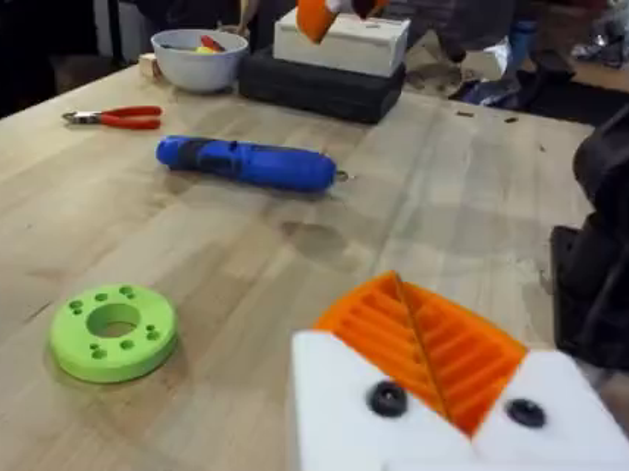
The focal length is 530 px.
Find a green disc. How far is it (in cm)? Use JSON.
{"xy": [113, 332], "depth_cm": 39.9}
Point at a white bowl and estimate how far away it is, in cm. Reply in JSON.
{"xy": [199, 72], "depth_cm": 81.3}
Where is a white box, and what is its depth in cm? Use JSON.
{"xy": [362, 49], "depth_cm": 77.3}
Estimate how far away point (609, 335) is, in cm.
41.4
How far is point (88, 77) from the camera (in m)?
2.371
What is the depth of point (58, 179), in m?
0.599
